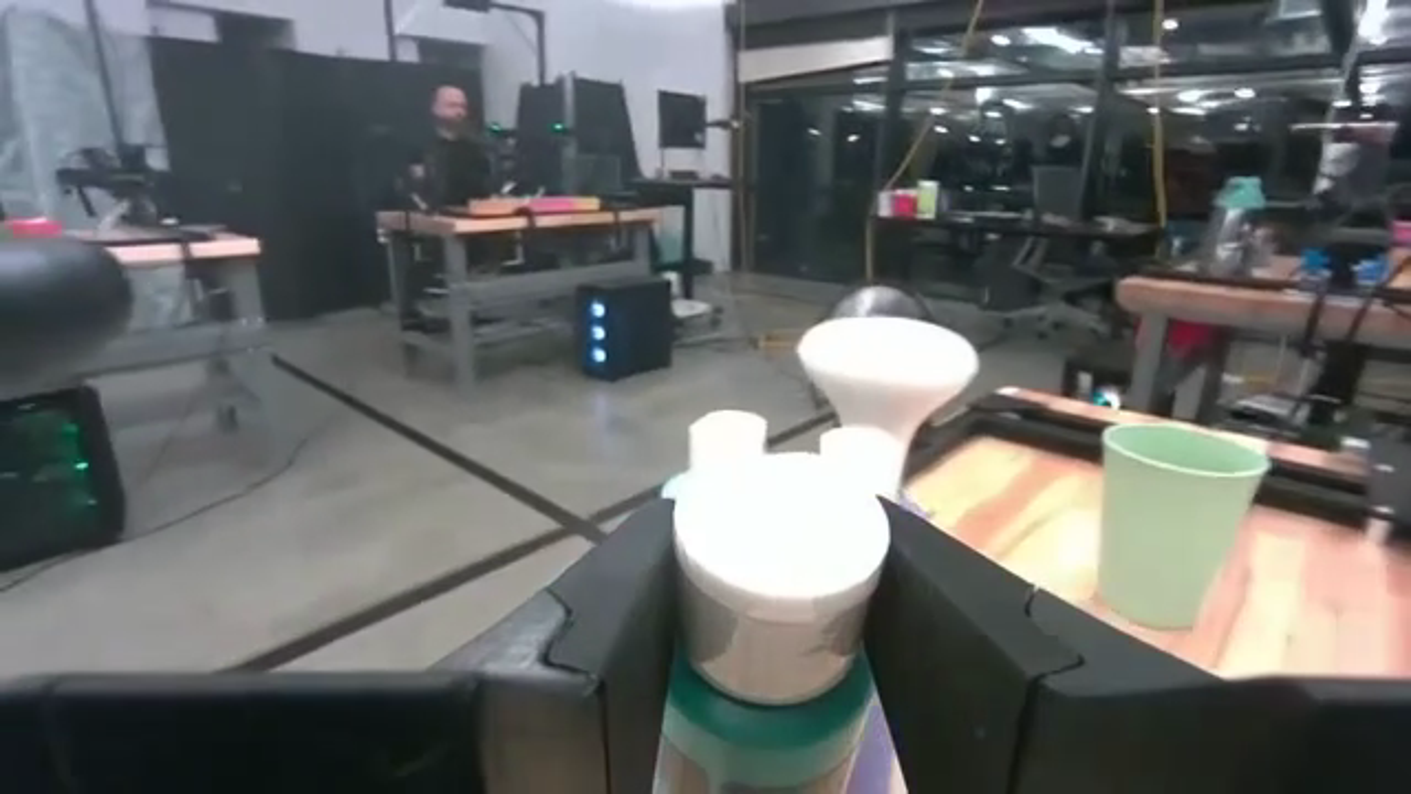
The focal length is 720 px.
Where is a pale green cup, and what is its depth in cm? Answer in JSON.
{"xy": [1182, 475], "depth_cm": 38.1}
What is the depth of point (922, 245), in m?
4.27
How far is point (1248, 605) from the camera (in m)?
0.44
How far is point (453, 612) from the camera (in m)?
1.83
